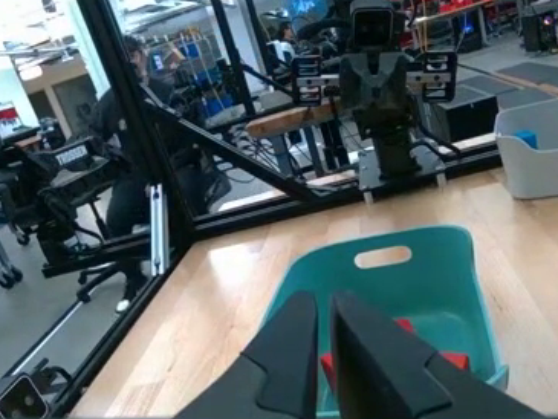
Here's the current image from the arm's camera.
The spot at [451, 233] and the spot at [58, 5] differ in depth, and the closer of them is the spot at [451, 233].
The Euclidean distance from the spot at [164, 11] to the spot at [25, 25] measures 128 cm.
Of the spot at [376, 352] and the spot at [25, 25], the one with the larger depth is the spot at [25, 25].
